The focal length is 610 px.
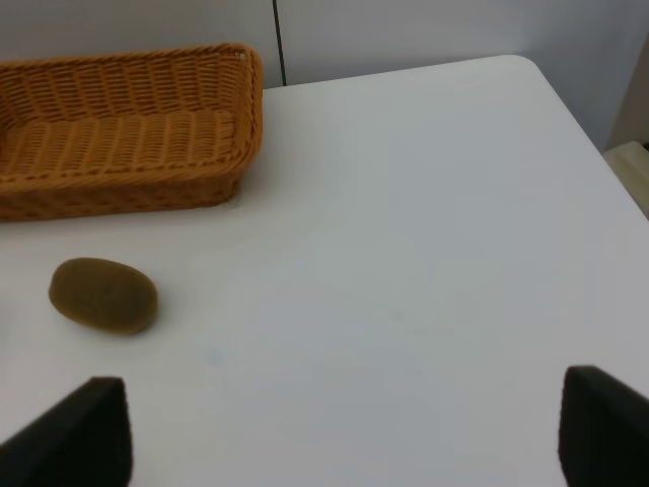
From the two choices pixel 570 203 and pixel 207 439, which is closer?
pixel 207 439

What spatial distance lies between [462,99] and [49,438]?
0.605 meters

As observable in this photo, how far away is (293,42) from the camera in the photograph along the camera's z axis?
0.670 m

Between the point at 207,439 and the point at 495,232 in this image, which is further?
the point at 495,232

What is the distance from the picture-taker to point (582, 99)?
2.460 ft

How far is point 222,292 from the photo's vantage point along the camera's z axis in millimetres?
480

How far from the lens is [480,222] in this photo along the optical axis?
0.513 m

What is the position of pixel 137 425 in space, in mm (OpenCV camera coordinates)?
(-122, 117, 407)

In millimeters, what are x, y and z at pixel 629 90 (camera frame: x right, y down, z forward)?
(368, -189, 742)

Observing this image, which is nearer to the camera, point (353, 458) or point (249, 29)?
point (353, 458)

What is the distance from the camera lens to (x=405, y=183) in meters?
0.555

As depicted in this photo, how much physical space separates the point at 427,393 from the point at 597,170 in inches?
10.95

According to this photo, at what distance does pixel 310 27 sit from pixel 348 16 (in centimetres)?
4.2

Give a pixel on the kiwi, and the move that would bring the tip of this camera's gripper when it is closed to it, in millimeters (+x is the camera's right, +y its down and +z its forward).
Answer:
(104, 294), offset (-157, 2, 311)

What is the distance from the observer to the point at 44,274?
0.507m

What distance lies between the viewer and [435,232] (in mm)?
509

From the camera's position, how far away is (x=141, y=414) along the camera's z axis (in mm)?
412

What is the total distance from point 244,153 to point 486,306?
0.226 metres
